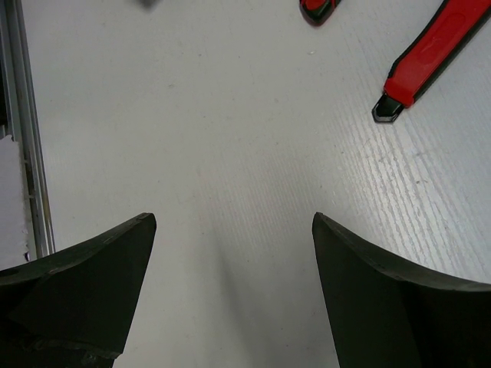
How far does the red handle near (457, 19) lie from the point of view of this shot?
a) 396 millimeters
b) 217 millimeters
b

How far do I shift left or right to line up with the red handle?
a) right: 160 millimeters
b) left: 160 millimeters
a

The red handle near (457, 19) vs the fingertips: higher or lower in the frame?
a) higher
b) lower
a

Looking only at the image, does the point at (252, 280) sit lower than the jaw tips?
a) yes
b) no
a

